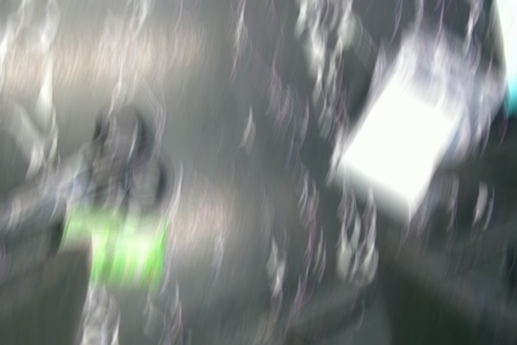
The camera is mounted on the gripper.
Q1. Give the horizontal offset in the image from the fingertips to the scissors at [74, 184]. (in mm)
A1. 91 mm left

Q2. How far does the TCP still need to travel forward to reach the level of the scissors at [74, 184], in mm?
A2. approximately 98 mm

